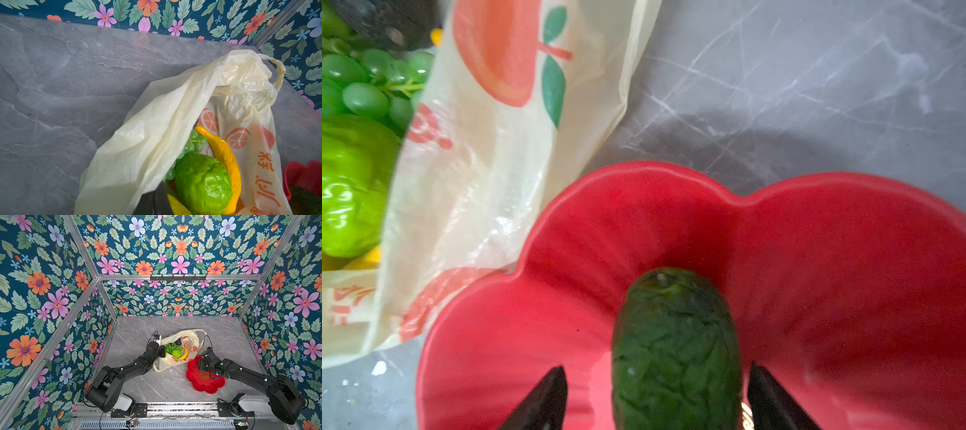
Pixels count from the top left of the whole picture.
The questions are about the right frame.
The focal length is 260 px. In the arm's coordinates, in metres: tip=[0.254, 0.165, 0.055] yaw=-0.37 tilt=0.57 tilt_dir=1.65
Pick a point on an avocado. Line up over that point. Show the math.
Avocado: pixel (675, 369)
Where the gripper would land: (651, 380)
Error right in the picture ≈ 0.011 m
Error up in the picture ≈ 0.010 m
Picture right, in the arm's axes = (cos(yaw), sin(yaw)) = (cos(-0.37), sin(-0.37)) = (0.932, -0.362)
Picture up, in the arm's axes = (-sin(yaw), cos(yaw)) = (0.362, 0.932)
Move = error right · picture right + error up · picture up = 0.011 · (0.932, -0.362) + 0.010 · (0.362, 0.932) = (0.014, 0.005) m
New position = tip + move = (0.254, 0.165) + (0.014, 0.005) = (0.268, 0.170) m
Length of the move = √(0.014² + 0.005²) = 0.015 m
Already lined up (within 0.02 m)? 0.015 < 0.02, so yes
